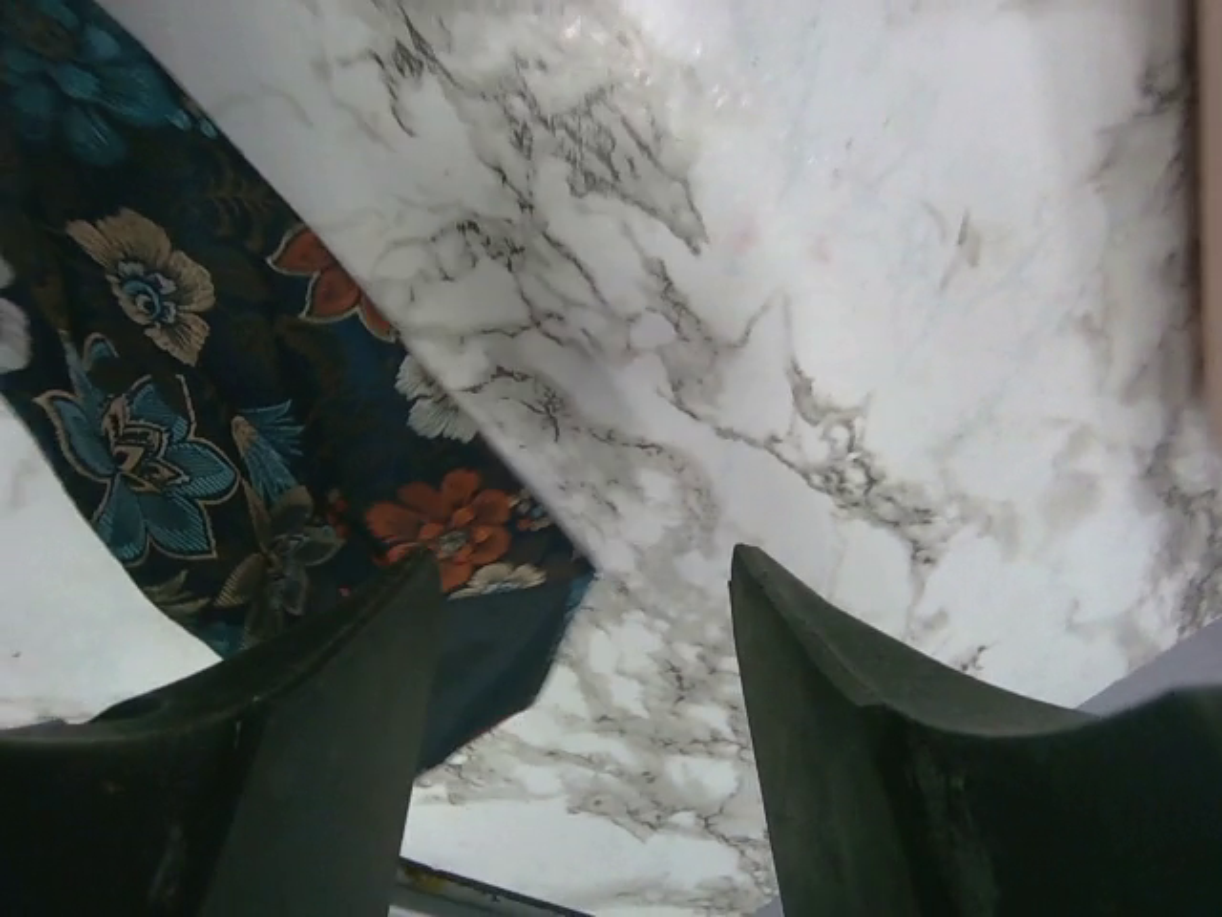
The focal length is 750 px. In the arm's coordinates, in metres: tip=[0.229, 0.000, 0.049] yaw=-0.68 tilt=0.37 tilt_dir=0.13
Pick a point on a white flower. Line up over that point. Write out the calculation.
White flower: pixel (434, 415)
Spot straight below the gripper: (548, 455)
Error right in the image ~ -0.024 m
Error up in the image ~ 0.015 m
Image right, in the arm's axes = (cos(yaw), sin(yaw)) = (cos(-0.68), sin(-0.68)) = (0.778, -0.629)
Image up, in the arm's axes = (-sin(yaw), cos(yaw)) = (0.629, 0.778)
Move = error right * image right + error up * image up = -0.024 * (0.778, -0.629) + 0.015 * (0.629, 0.778) = (-0.009, 0.027) m
Goal = tip + move = (0.229, 0.000) + (-0.009, 0.027) = (0.220, 0.027) m
Distance to move = sqrt((-0.009)**2 + 0.027**2) = 0.028 m
Already lined up (within 0.02 m)? 0.028 >= 0.02, so no
